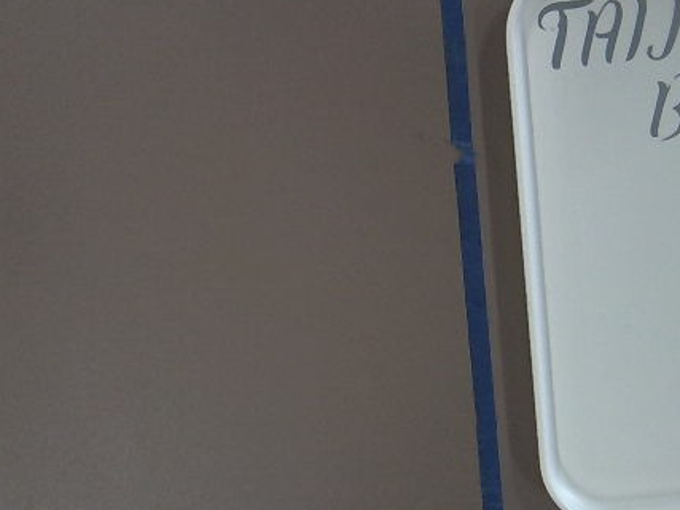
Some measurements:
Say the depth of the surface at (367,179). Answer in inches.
13.9
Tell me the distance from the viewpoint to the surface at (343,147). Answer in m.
0.352
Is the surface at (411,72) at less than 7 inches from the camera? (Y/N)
N.
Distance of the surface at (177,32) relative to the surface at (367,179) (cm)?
11.4
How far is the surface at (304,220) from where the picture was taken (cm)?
35.6
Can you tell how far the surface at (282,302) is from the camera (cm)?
35.9
